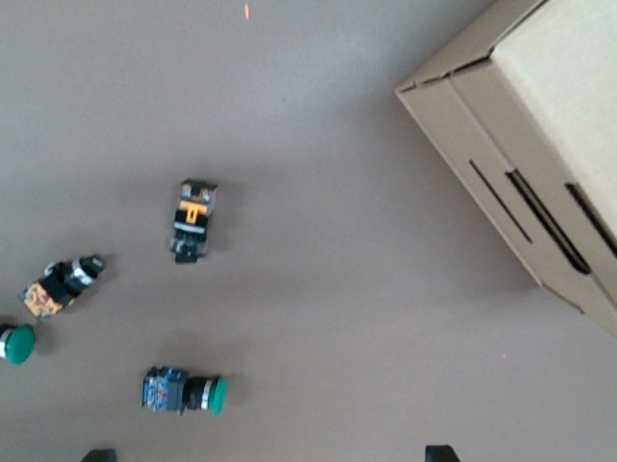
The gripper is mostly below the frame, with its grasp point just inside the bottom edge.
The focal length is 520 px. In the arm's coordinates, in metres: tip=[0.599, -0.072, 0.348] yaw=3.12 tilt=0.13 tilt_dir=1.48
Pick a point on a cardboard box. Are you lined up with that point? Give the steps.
Cardboard box: at (578, 107)
Spot straight below the gripper: (295, 238)
Gap right in the picture ≈ 0.134 m
Gap up in the picture ≈ 0.110 m
Picture right, in the arm's axes = (cos(yaw), sin(yaw)) = (cos(3.12), sin(3.12)) = (-1.000, 0.022)
Picture up, in the arm's axes = (-sin(yaw), cos(yaw)) = (-0.022, -1.000)
Move = gap right · picture right + gap up · picture up = 0.134 · (-1.000, 0.022) + 0.110 · (-0.022, -1.000) = (-0.136, -0.107) m
Target = tip + move = (0.599, -0.072) + (-0.136, -0.107) = (0.463, -0.179) m
Distance to move = √((-0.136)² + (-0.107)²) = 0.173 m
Lined up (within 0.02 m)? 0.173 ≥ 0.02, so no
